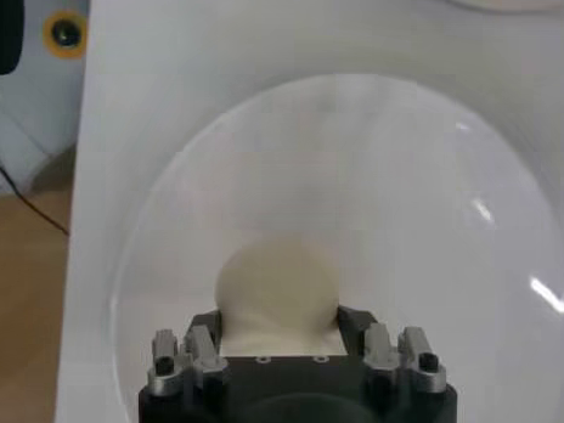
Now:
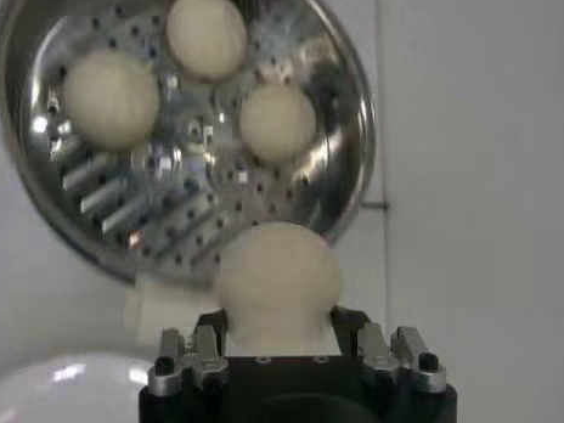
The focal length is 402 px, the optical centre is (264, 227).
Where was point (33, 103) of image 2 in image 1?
out of view
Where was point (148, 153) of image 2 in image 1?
out of view
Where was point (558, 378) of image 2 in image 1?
out of view
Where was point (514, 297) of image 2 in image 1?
out of view
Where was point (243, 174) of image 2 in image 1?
out of view
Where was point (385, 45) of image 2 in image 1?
out of view
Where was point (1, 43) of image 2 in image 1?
out of view
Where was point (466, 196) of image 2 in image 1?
out of view
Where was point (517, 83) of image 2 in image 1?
out of view
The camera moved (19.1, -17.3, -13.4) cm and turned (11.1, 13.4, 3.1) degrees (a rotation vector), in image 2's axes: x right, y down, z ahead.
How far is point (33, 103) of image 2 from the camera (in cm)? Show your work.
In image 1: out of view, so can't triangulate
Depth by eye ≈ 31.4 cm
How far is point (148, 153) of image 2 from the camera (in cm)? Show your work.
In image 1: out of view, so can't triangulate
Depth by eye ≈ 34.8 cm
